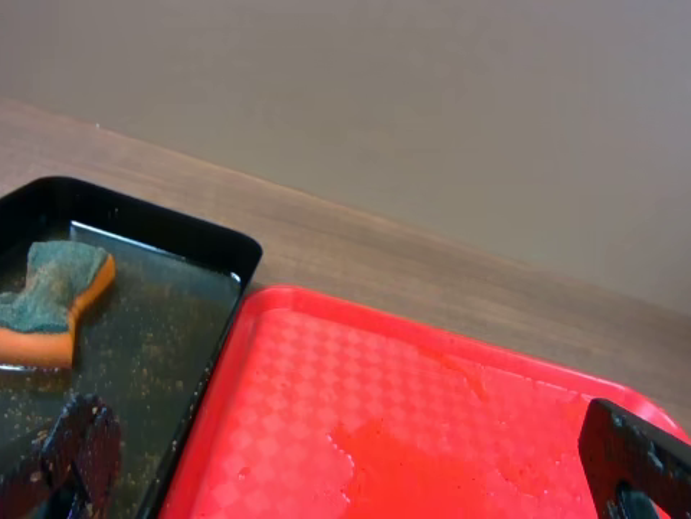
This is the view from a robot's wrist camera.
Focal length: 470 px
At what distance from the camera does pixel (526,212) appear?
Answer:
0.628 meters
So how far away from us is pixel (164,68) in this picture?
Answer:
0.551 meters
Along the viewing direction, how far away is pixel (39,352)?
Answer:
0.262 meters
